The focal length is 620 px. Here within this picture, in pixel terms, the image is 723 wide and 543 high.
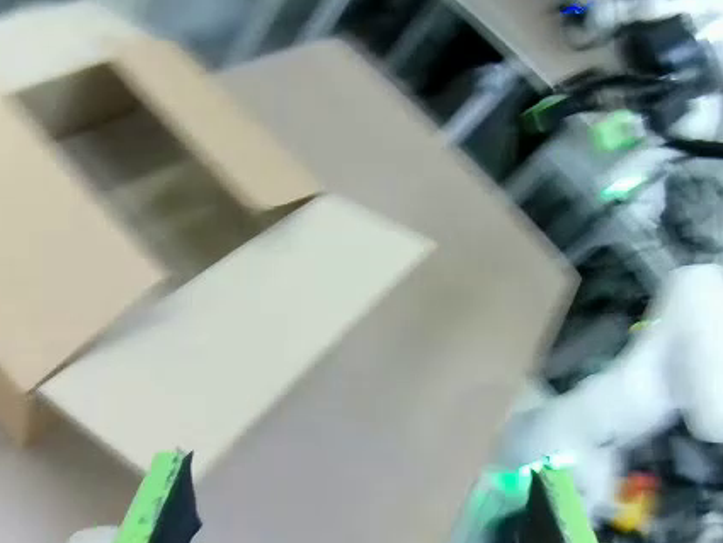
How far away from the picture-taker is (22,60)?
512 millimetres

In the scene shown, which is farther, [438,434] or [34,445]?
[438,434]

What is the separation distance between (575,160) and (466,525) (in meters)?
1.27

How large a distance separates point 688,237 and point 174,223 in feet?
5.85

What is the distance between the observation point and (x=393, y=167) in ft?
2.94

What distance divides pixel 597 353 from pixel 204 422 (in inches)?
74.06

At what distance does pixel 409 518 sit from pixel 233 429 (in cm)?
29.6

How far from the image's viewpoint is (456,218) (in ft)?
3.00

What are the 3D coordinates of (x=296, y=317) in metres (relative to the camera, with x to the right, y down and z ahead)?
(-0.048, 0.034, 0.460)

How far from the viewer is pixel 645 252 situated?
1668 millimetres

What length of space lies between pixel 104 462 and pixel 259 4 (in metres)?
1.11

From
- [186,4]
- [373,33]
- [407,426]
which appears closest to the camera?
[407,426]

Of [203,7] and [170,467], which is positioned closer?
[170,467]

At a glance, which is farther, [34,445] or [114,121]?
[114,121]

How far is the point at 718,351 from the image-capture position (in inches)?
26.14

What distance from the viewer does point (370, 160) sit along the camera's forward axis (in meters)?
0.88

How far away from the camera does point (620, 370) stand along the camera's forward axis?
80.5cm

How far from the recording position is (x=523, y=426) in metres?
0.91

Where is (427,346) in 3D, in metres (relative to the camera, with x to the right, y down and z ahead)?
(0.080, 0.088, 0.729)

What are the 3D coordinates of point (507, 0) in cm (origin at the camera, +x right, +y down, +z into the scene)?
(48.6, -88.8, 185.6)

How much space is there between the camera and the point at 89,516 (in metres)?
0.42

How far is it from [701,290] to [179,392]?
0.69 metres

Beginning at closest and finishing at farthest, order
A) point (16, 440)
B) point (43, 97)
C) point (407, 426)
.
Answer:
point (16, 440) → point (43, 97) → point (407, 426)
